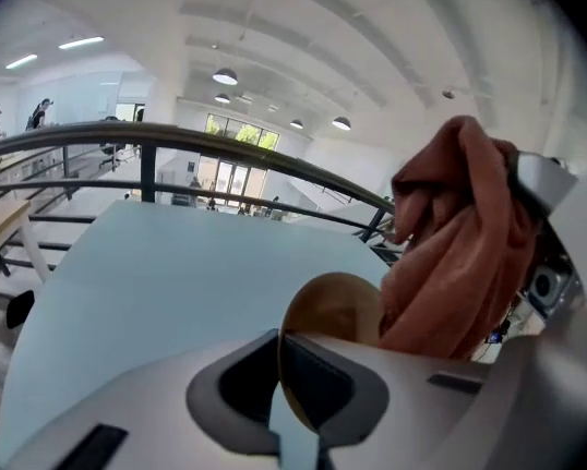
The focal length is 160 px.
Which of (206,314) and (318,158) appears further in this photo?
(318,158)

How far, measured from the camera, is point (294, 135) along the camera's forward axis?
628.9 centimetres

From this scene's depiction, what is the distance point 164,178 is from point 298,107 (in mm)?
5954

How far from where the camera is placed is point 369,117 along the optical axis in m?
4.479

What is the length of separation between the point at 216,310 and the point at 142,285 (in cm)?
16.4

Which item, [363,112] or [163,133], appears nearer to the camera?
[163,133]

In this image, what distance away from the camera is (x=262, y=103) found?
4.978 metres

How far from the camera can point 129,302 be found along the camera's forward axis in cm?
19.7

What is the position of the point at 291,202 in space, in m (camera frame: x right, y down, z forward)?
(-0.059, -1.391, 6.945)

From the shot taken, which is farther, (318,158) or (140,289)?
(318,158)

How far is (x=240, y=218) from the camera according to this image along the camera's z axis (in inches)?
24.87

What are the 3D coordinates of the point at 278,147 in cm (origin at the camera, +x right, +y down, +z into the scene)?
(-55.4, -365.0, 648.6)

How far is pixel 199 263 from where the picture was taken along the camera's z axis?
1.173ft

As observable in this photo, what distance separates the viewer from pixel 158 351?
0.166m

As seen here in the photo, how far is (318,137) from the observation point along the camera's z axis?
625.1cm

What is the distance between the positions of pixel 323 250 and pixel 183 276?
52.5cm

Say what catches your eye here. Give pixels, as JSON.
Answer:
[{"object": "small round golden-brown bowl", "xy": [337, 304]}]

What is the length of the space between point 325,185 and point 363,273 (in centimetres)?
48.2
